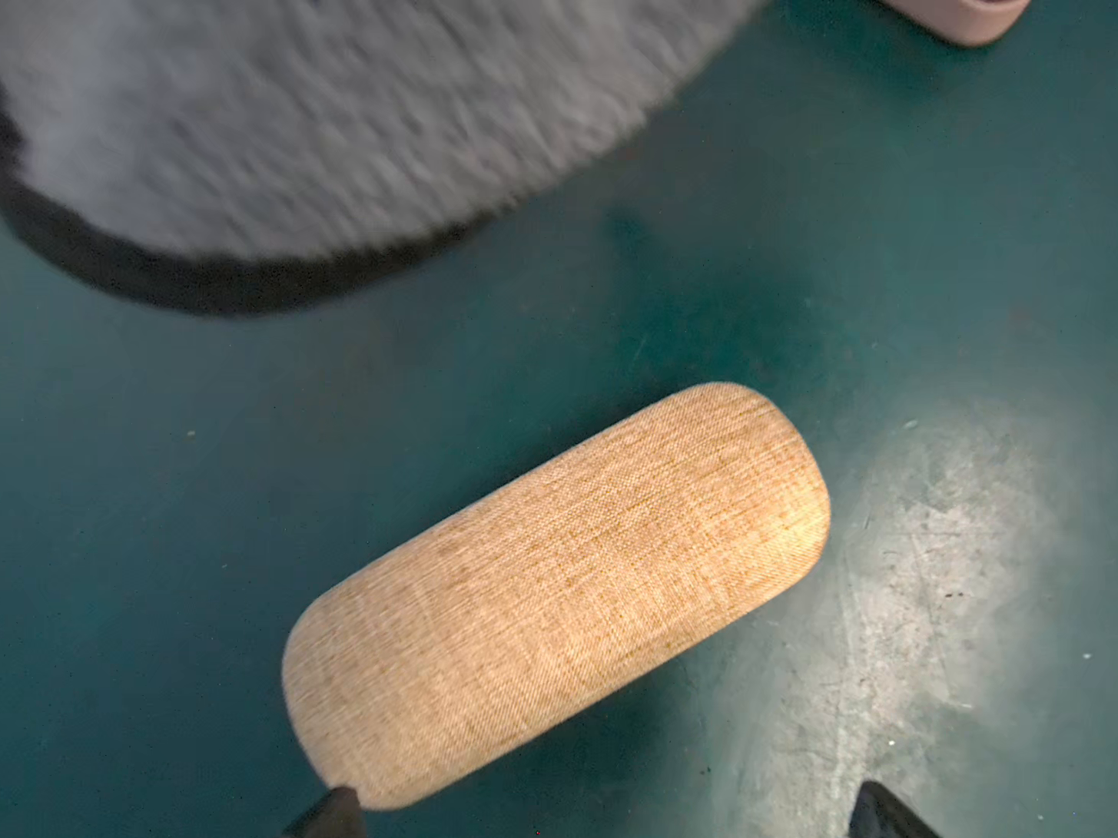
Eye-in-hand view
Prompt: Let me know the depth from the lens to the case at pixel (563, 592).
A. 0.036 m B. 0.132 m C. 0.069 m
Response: B

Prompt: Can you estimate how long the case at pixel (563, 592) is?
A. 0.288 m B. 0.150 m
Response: B

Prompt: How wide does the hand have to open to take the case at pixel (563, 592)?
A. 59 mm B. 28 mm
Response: A

